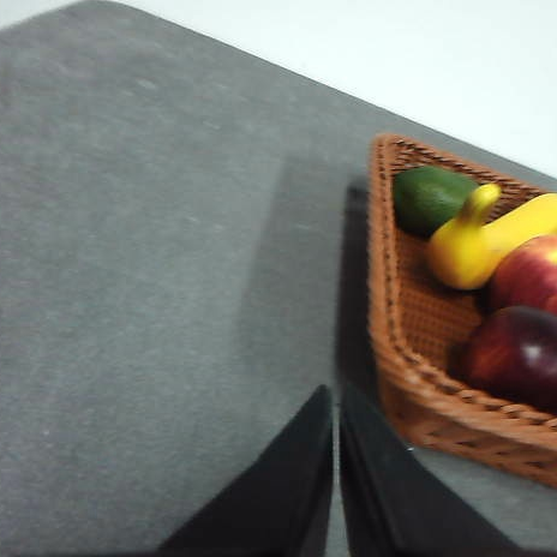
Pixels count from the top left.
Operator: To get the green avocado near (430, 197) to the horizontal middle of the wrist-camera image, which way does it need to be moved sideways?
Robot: left
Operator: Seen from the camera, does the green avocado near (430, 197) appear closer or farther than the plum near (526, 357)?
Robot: farther
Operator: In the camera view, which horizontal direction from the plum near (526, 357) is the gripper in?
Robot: left
